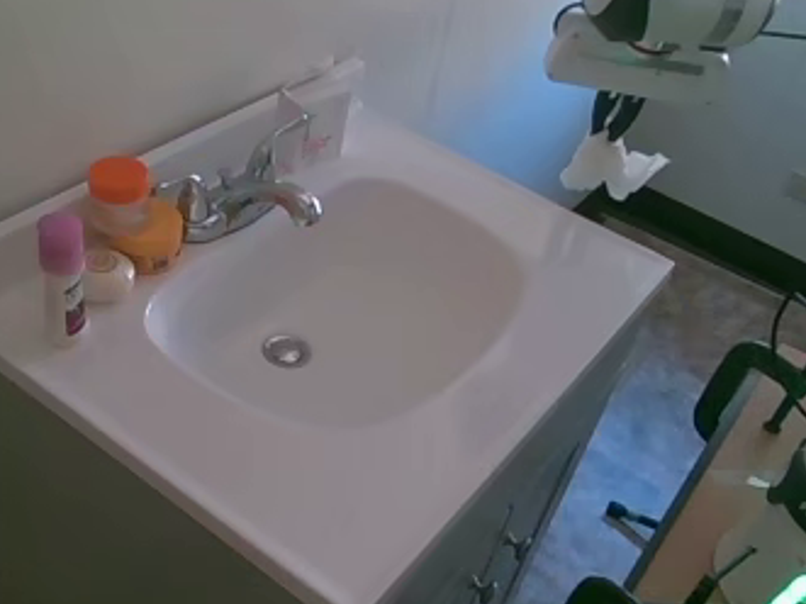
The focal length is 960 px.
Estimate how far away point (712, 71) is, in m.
1.057
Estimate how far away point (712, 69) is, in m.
1.054
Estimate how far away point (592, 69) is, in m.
1.067
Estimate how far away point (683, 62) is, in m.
1.054
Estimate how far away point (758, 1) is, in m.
0.872
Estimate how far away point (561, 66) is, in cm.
106.8
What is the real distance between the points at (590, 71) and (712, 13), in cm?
20.4
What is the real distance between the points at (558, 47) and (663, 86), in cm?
13.2
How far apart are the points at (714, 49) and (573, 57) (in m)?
0.145
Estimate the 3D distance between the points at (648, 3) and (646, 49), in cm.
18.2
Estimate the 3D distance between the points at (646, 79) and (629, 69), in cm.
2.4
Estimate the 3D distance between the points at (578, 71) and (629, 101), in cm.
7.9
